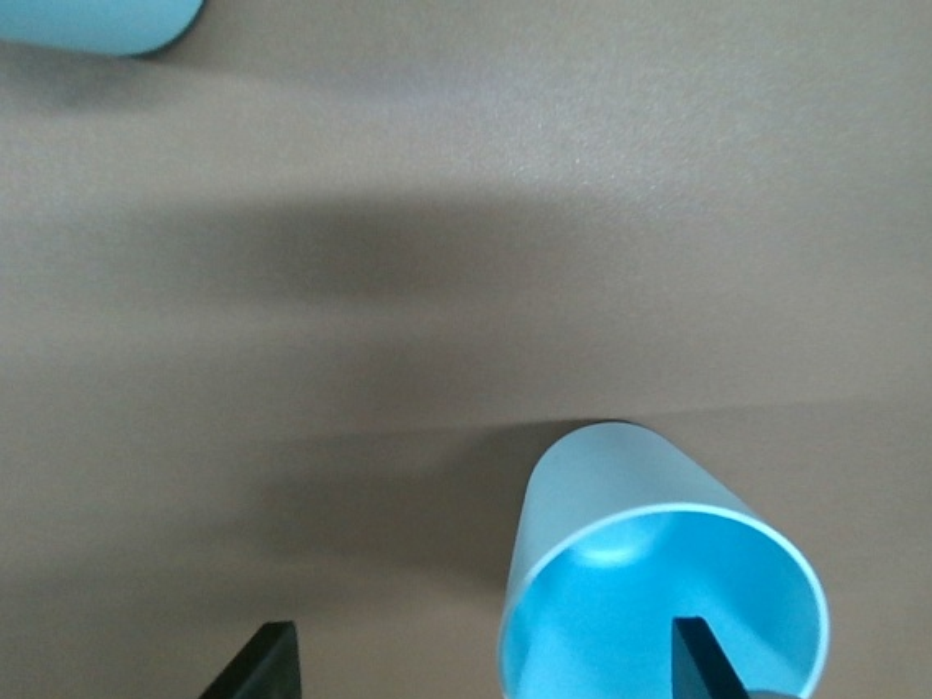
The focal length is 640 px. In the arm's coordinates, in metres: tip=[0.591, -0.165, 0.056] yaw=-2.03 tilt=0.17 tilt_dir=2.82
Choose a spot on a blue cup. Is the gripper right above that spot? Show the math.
Blue cup: at (632, 542)
Spot straight below the gripper: (492, 513)
Gap right in the image ≈ 0.050 m
Gap up in the image ≈ -0.013 m
Image right, in the arm's axes = (cos(yaw), sin(yaw)) = (cos(-2.03), sin(-2.03)) = (-0.443, -0.896)
Image up, in the arm's axes = (-sin(yaw), cos(yaw)) = (0.896, -0.443)
Move = gap right · image right + gap up · image up = 0.050 · (-0.443, -0.896) + (-0.013) · (0.896, -0.443) = (-0.034, -0.039) m
New position = tip + move = (0.591, -0.165) + (-0.034, -0.039) = (0.557, -0.204) m
Length of the move = √((-0.034)² + (-0.039)²) = 0.052 m
Lined up (within 0.02 m)? 0.052 ≥ 0.02, so no
